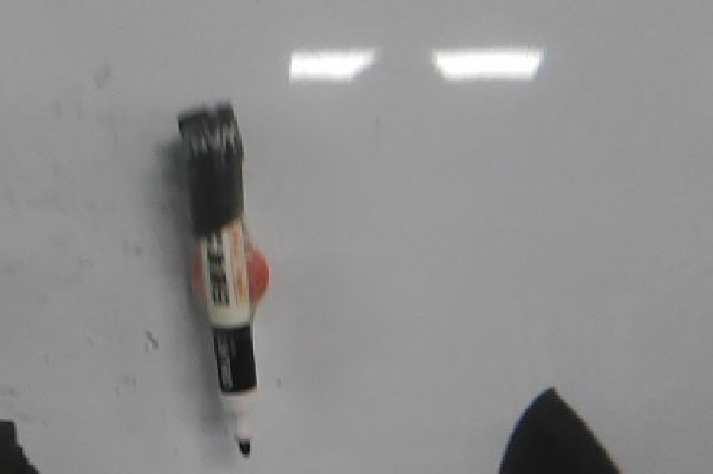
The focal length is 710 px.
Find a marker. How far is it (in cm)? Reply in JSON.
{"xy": [210, 133], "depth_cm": 24.3}
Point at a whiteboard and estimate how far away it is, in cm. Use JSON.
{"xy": [483, 239], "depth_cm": 28.5}
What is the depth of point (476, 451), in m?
0.314
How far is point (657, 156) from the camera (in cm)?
27.6
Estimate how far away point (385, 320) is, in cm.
29.5
